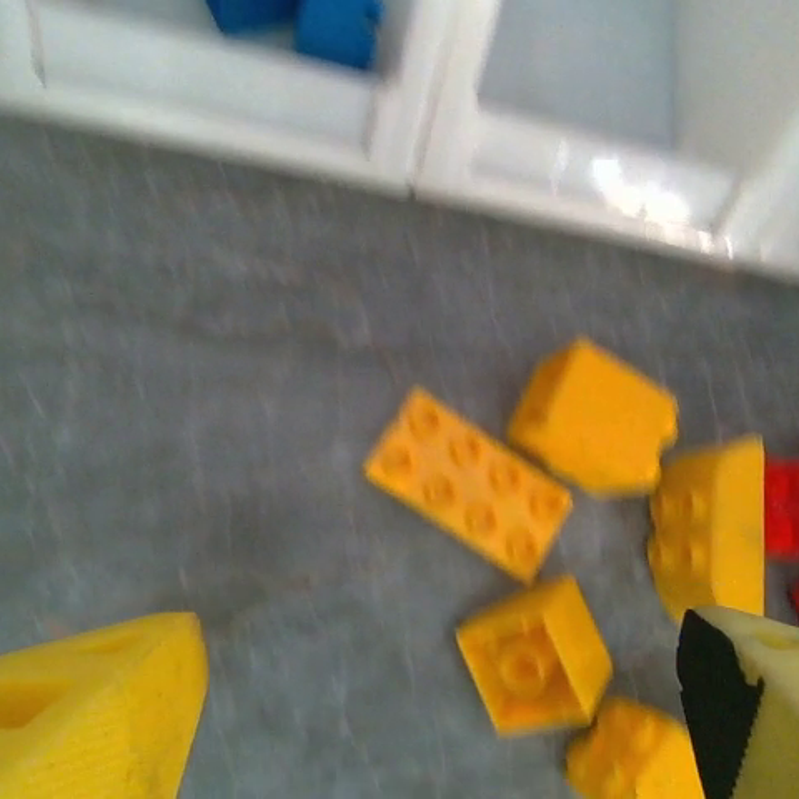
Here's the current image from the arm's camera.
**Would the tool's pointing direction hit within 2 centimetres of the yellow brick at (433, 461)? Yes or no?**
No

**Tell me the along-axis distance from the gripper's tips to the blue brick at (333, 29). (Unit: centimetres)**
~16.3 centimetres

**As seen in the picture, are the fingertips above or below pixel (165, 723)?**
Above

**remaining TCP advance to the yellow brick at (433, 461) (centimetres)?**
~10.9 centimetres

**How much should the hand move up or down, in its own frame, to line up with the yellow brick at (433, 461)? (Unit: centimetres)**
Down 3.6 centimetres

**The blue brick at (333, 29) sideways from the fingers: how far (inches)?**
Left 1.3 inches

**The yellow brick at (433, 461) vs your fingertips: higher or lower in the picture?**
Higher

